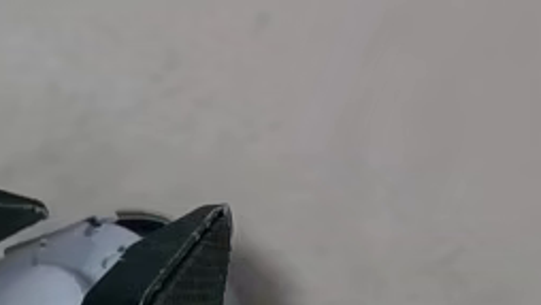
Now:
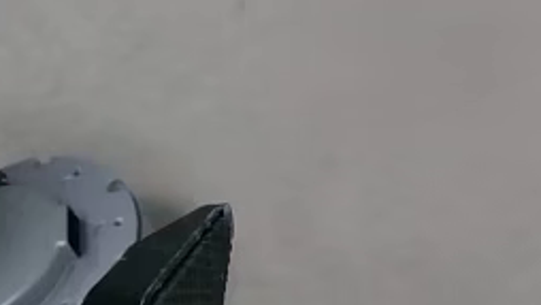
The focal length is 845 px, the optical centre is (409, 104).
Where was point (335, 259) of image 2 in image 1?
[362, 265]
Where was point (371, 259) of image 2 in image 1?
[397, 263]
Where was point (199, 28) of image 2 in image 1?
[223, 48]
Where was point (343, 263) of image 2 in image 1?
[371, 269]
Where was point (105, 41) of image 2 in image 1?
[134, 67]
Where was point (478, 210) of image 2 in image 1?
[501, 209]
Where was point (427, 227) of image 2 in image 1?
[451, 229]
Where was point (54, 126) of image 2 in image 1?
[88, 153]
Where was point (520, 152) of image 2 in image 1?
out of view
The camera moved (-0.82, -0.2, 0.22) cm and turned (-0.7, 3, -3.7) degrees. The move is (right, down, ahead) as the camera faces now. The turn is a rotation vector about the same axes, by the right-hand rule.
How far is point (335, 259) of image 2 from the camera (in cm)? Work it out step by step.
Same point in image 1: (362, 265)
Lens distortion: small
Corrected for the turn = (362, 265) rotated by (0.7, -3, 3.7) degrees = (308, 250)
Parallax in x = 308 - 335 = -27 px
Pixels from centre = 308 - 409 = -101 px
Depth = (focal length · move right - pixels from centre · move ahead) / parallax = (845 · (-0.82) - (-101) · 0.22) / (-27) = (-692.9 - (-22.22)) / (-27) = -670.68 / (-27) = 24.8 cm
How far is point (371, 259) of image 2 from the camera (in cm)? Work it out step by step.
Same point in image 1: (397, 263)
Lens distortion: small
Corrected for the turn = (397, 263) rotated by (0.7, -3, 3.7) degrees = (343, 250)
Parallax in x = 343 - 371 = -28 px
Pixels from centre = 343 - 409 = -66 px
Depth = (focal length · move right - pixels from centre · move ahead) / parallax = (845 · (-0.82) - (-66) · 0.22) / (-28) = (-692.9 - (-14.52)) / (-28) = -678.38 / (-28) = 24.2 cm
